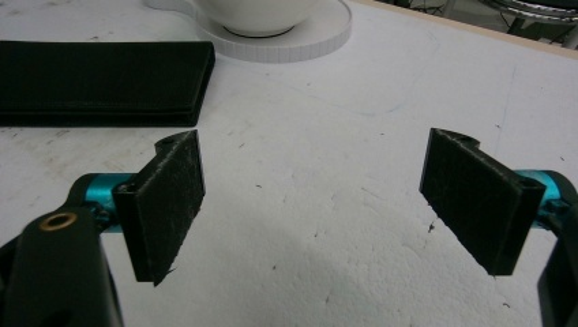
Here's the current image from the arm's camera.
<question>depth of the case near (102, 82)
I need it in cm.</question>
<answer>Roughly 21.9 centimeters.</answer>
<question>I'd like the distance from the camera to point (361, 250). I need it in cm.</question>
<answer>Roughly 15.2 centimeters.</answer>
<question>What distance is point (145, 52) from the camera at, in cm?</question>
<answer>Around 24.3 centimeters.</answer>
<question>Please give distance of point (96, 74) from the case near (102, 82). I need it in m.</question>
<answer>0.014 meters or so.</answer>
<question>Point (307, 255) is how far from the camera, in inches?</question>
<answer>Point (307, 255) sits about 5.9 inches away.</answer>
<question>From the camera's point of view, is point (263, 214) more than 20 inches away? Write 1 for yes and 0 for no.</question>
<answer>0</answer>
